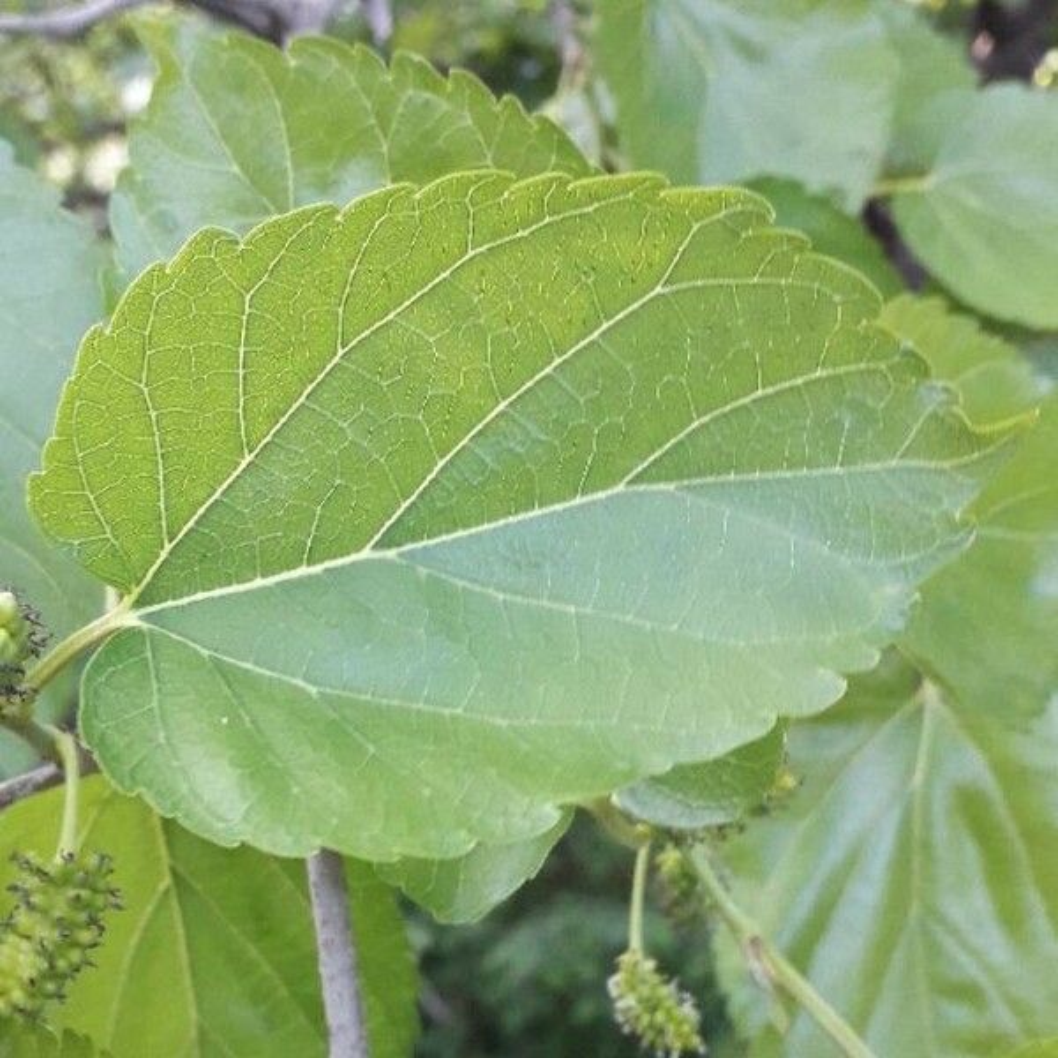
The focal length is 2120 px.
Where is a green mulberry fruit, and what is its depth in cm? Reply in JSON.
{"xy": [655, 1007], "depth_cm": 26.3}
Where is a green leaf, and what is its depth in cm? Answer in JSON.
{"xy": [484, 505], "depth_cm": 21.8}
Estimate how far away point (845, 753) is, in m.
0.343
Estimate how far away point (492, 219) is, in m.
0.205
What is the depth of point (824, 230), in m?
0.356
